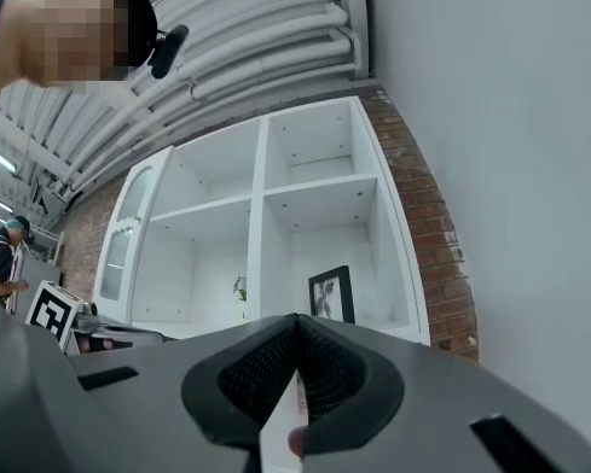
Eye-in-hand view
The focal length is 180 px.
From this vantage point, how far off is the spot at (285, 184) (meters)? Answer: 0.637
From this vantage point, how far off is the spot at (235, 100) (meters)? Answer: 1.008
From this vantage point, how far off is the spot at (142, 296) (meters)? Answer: 0.453
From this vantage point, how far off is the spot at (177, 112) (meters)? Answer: 1.035
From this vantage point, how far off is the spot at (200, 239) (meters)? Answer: 0.663
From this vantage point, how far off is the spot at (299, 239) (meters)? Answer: 0.614
